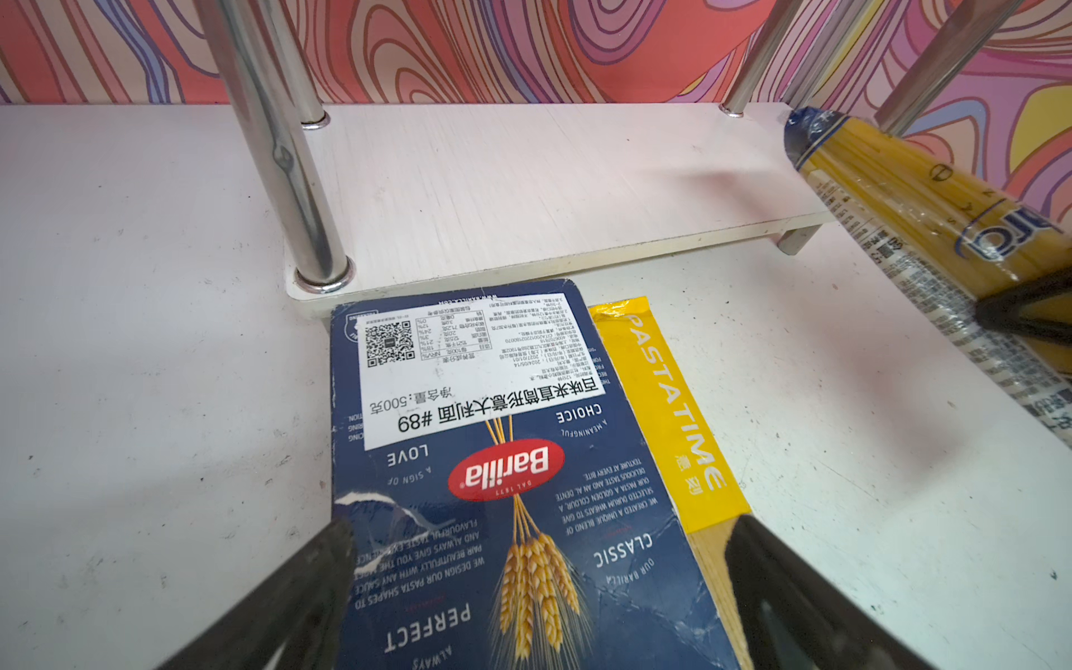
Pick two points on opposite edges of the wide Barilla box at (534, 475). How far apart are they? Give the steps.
Real size ≈ 14.0 cm
Edge pixels: (332, 479), (658, 474)
Size in the image = √((658 - 332)² + (479 - 474)²) = 326 px
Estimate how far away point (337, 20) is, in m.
0.41
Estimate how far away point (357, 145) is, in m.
0.29
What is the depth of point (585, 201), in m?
0.30
